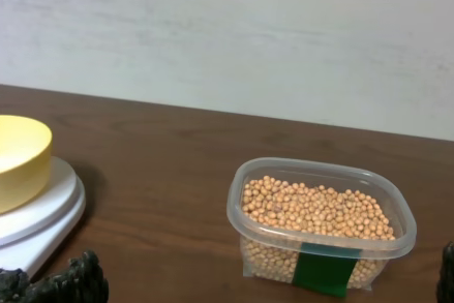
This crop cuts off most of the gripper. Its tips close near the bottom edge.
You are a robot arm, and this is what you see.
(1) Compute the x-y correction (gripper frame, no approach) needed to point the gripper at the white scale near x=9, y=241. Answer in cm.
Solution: left 21, down 9
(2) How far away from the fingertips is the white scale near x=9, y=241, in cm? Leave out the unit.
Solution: 27
